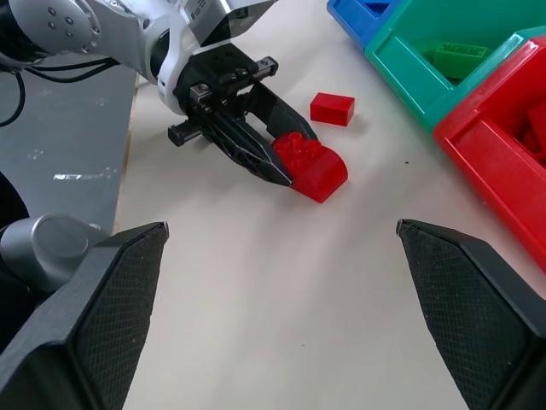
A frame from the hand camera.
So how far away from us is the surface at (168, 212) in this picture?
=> Around 233 mm.
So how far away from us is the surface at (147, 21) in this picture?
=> Around 235 mm.
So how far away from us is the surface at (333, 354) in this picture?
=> Around 160 mm.
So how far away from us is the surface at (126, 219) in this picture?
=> Around 229 mm.
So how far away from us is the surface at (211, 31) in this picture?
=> Around 197 mm.
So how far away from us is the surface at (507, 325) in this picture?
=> Around 61 mm.
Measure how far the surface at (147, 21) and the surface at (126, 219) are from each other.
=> Looks like 139 mm.
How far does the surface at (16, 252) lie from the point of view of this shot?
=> The surface at (16, 252) sits about 354 mm away.
